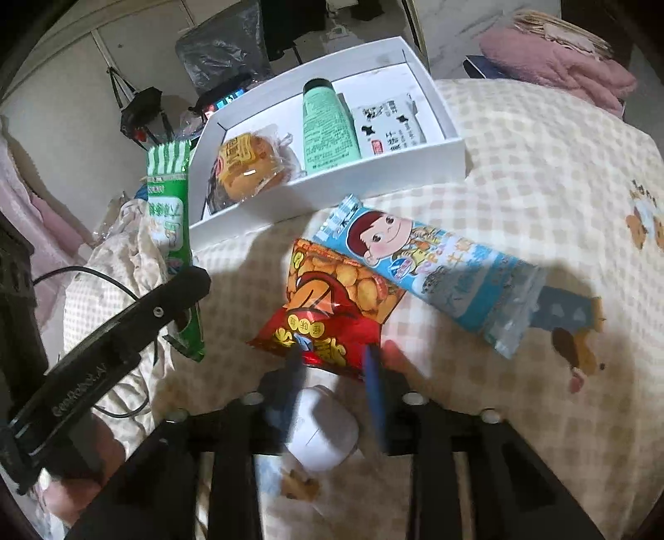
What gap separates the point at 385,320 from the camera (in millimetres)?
140

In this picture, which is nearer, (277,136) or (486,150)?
(486,150)

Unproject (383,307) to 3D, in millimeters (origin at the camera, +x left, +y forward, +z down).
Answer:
(-27, 140, 13)

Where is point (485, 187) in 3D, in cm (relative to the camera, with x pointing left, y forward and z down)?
(-9.5, 13.4, -6.1)

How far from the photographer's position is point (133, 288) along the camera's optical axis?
14.17 inches

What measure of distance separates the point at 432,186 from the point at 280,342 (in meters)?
0.14

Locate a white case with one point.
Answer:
(324,432)

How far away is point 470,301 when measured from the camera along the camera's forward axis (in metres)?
0.11

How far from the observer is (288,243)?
196mm

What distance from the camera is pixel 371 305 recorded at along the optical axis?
142 mm

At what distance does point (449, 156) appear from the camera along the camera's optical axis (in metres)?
0.13

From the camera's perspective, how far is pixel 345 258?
15.5 cm

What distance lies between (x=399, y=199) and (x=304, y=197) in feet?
0.22

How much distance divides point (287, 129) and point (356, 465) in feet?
0.99

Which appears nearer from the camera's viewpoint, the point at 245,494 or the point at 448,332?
the point at 245,494

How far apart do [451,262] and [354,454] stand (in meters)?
0.12

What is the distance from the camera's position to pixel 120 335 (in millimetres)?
82

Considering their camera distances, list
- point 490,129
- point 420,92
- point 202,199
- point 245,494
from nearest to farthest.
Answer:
point 245,494, point 490,129, point 420,92, point 202,199
